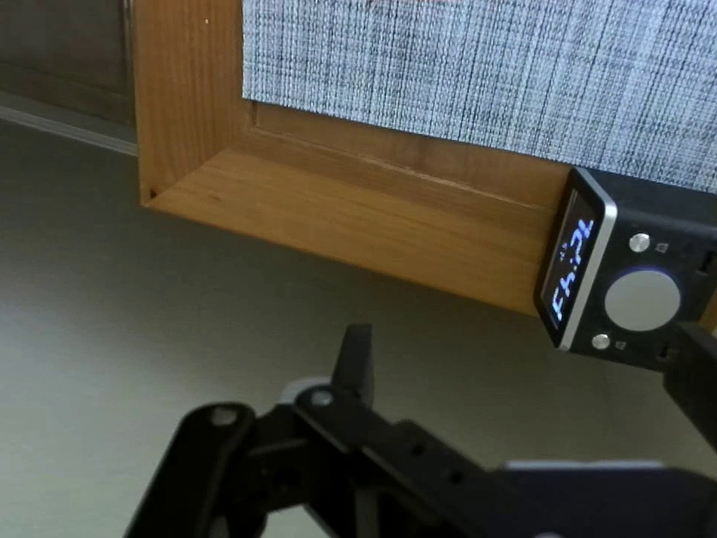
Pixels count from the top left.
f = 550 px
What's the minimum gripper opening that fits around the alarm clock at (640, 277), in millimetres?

96

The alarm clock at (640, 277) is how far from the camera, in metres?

0.288

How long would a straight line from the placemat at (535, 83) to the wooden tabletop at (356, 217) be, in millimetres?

145

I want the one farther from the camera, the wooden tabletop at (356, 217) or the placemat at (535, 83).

wooden tabletop

